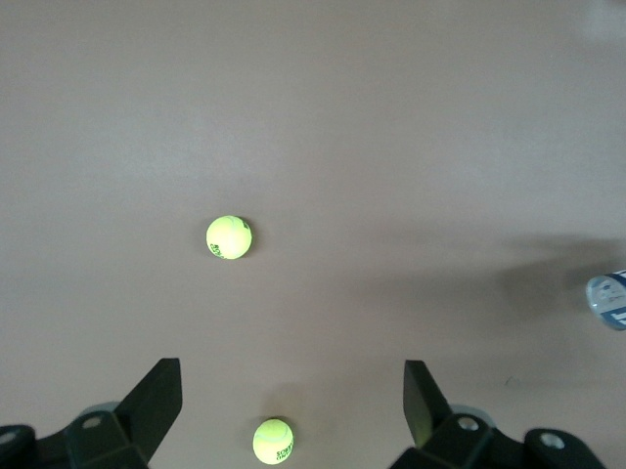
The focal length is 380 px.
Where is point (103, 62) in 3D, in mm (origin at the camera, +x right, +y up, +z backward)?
(-329, 274, -581)

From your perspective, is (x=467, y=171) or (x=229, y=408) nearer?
(x=467, y=171)

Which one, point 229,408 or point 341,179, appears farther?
point 229,408

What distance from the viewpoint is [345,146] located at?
605 millimetres

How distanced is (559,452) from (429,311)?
572 millimetres

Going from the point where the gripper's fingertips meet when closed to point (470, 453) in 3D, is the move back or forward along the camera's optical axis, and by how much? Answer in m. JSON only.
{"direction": "back", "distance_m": 0.072}

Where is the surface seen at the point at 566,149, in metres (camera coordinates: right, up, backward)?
(0.410, 0.147, -0.614)

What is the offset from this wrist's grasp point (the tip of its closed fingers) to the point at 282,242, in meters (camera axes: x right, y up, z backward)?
(-0.045, 0.056, -0.459)

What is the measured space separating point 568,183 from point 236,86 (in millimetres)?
563

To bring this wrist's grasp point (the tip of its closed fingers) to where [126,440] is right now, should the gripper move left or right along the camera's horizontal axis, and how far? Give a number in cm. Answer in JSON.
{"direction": "left", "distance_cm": 3.9}

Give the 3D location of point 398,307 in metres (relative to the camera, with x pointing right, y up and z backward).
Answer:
(0.139, -0.116, -0.641)

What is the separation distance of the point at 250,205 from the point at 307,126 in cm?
15.5

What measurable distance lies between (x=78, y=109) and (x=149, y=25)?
17.1 centimetres

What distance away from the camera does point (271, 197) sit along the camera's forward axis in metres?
0.61

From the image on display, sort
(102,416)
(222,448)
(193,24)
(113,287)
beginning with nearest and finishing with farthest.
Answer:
(102,416)
(193,24)
(113,287)
(222,448)

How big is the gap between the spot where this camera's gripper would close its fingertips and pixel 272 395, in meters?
0.54

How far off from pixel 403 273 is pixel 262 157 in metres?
0.30

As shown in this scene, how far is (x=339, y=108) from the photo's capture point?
1.959 feet

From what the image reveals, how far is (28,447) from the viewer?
3.86 inches

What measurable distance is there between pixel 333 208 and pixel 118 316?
402mm

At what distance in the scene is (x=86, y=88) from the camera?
585 mm

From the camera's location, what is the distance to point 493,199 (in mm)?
622

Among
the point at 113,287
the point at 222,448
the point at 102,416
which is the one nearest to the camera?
the point at 102,416

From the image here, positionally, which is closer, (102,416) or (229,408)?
(102,416)

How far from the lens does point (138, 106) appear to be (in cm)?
59.0

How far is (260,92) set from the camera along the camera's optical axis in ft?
1.94

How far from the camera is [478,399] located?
0.67m
